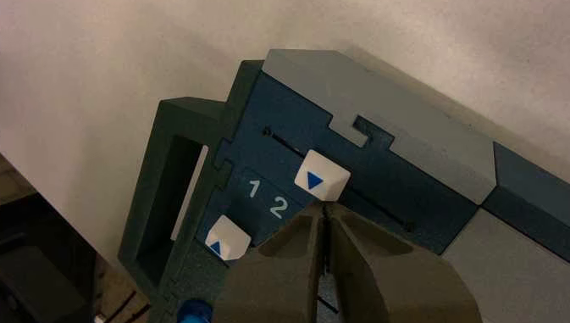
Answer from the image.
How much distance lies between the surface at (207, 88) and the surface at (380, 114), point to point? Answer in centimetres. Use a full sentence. As the crow flies, the surface at (207, 88) to the surface at (380, 114) is 18.4 centimeters.
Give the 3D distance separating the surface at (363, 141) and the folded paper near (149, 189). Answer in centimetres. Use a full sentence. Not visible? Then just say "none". none
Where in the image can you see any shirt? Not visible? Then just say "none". none
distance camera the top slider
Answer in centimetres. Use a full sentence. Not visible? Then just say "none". The estimated depth of the top slider from the camera is 14.1 centimeters.
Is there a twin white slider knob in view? Yes
